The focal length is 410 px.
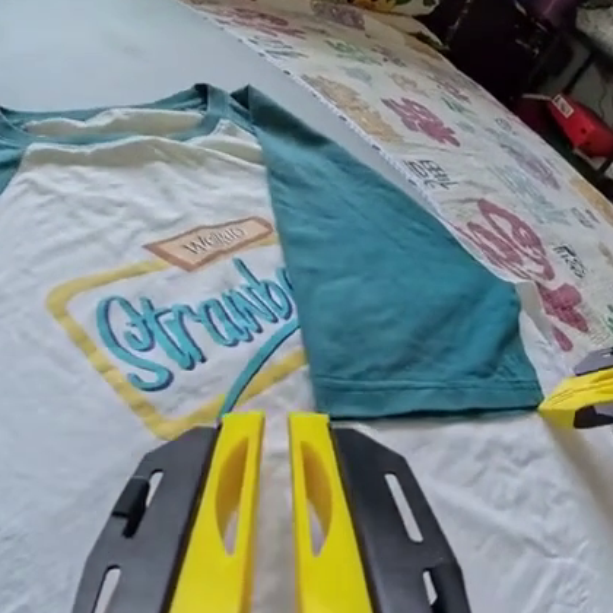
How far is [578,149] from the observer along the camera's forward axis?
1751 mm

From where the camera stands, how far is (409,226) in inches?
16.58

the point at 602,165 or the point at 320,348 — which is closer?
the point at 320,348

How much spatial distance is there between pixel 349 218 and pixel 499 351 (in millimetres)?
188

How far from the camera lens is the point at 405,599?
6.1 centimetres

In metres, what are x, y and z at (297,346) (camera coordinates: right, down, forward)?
(-0.006, 0.027, 0.277)

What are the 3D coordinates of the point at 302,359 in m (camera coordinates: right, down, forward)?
(-0.002, 0.035, 0.273)

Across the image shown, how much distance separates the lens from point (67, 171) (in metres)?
0.318

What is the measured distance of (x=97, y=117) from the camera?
360 millimetres

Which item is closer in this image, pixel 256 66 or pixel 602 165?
pixel 256 66

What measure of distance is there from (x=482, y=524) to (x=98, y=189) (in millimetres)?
396

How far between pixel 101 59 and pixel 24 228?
0.370 meters

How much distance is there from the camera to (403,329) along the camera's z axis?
324 millimetres

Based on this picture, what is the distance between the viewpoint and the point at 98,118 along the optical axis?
35.9 cm

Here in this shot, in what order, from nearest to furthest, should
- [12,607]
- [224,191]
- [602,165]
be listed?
1. [12,607]
2. [224,191]
3. [602,165]

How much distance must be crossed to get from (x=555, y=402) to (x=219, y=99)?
479 millimetres

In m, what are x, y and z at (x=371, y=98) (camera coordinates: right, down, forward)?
(0.122, -0.391, 0.728)

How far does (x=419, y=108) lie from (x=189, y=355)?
78.2 centimetres

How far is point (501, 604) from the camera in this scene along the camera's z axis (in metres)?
0.212

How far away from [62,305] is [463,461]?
29.9cm

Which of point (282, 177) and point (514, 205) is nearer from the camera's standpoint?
point (282, 177)

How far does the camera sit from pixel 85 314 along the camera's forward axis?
239 millimetres

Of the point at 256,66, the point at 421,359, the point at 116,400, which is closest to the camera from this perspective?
the point at 116,400
